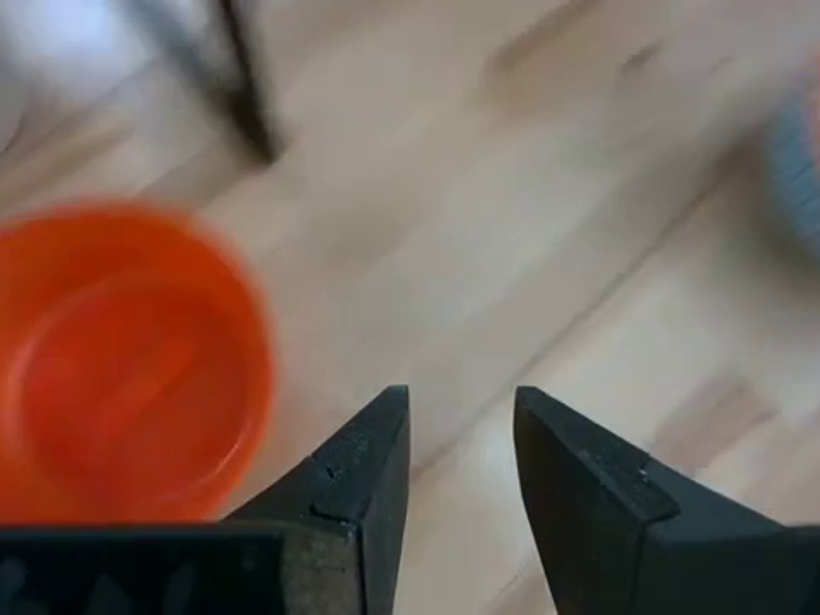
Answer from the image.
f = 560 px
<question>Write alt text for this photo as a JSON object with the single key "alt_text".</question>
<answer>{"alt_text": "Blurry view from a robot's gripper of a red-orange bowl on a wooden surface, with a partly visible blue object at the right edge."}</answer>
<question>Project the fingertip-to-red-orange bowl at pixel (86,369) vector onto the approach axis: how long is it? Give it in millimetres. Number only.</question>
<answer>97</answer>
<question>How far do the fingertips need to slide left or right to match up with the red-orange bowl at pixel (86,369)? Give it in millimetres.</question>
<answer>left: 138</answer>
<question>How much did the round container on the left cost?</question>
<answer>Can't tell from a photo</answer>
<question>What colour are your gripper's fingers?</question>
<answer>Black or dark grey</answer>
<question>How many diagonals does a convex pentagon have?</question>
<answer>A convex pentagon has five diagonals.</answer>
